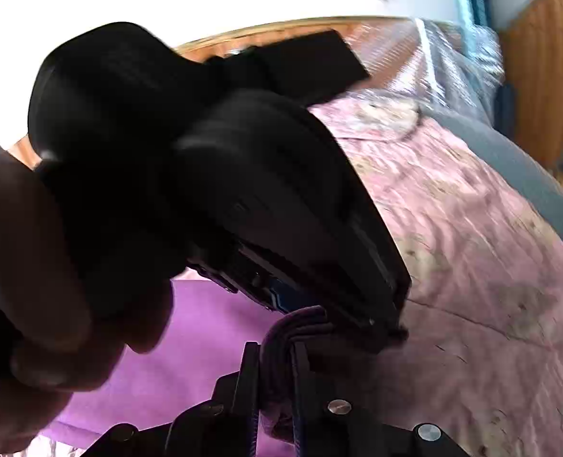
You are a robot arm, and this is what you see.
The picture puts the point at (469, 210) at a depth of 307 millimetres.
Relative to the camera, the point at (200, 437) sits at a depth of 57 millimetres.
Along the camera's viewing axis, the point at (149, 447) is 54 millimetres out.
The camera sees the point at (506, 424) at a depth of 126 millimetres.
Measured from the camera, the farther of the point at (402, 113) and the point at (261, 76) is the point at (402, 113).
